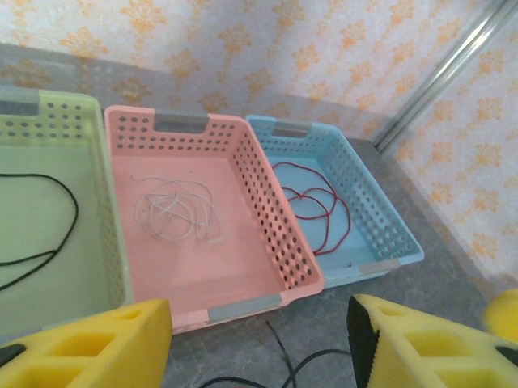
[request] Compute the lateral displacement of the green basket at pixel (113, 242) from the center of the fingertips.
[reply] 14.3 cm left
[request] How far would my fingertips travel in a straight line to get to the pink basket at pixel (259, 194)?
[reply] 37.9 cm
[request] How much more forward travel do the fingers need to be level with the green basket at pixel (113, 242)?
[reply] 18.8 cm
